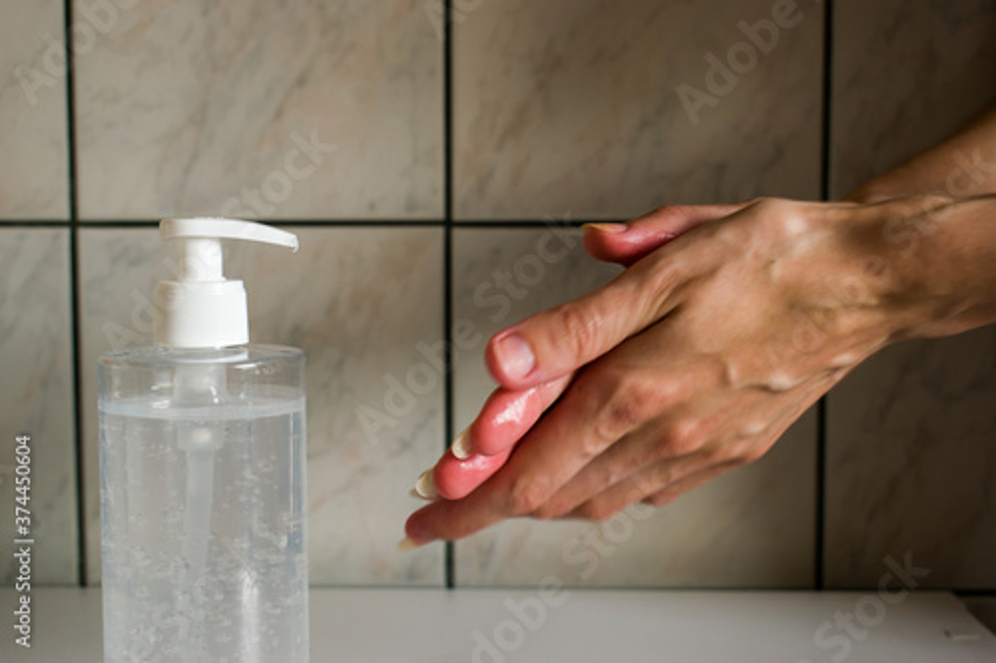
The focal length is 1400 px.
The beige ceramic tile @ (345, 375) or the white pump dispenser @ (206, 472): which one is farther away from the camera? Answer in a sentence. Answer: Comparing the beige ceramic tile @ (345, 375) with the white pump dispenser @ (206, 472), the object at greater depth is the beige ceramic tile.
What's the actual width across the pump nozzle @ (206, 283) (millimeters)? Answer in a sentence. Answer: To grasp the pump nozzle @ (206, 283), the gripper must open about 44 mm.
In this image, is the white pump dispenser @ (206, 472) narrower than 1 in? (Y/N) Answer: N.
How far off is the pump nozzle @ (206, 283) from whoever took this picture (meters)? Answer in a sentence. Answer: The distance between the lens and the pump nozzle @ (206, 283) is 0.456 m.
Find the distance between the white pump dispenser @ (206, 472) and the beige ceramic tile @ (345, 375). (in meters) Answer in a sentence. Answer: Between the white pump dispenser @ (206, 472) and the beige ceramic tile @ (345, 375), the distance is 0.119 m.
